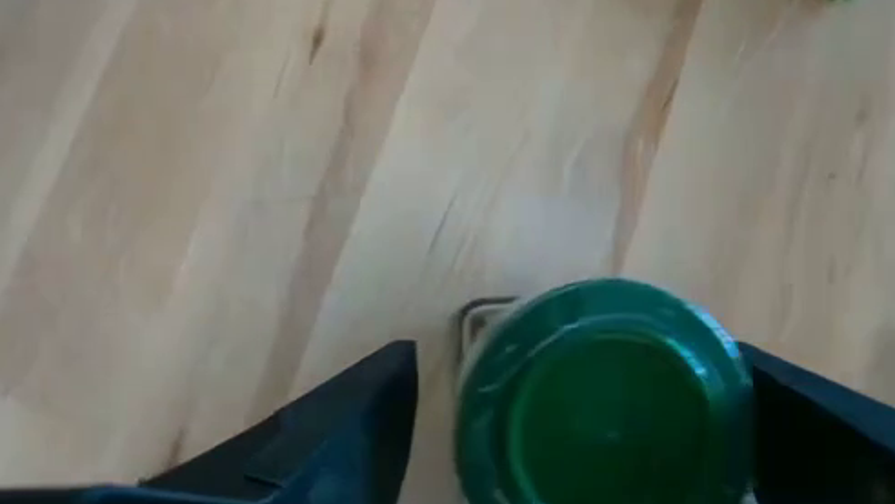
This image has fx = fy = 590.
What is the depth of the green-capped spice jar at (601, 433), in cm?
8.7
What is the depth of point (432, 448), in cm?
18.2
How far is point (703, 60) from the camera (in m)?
0.207
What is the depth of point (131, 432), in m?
0.171
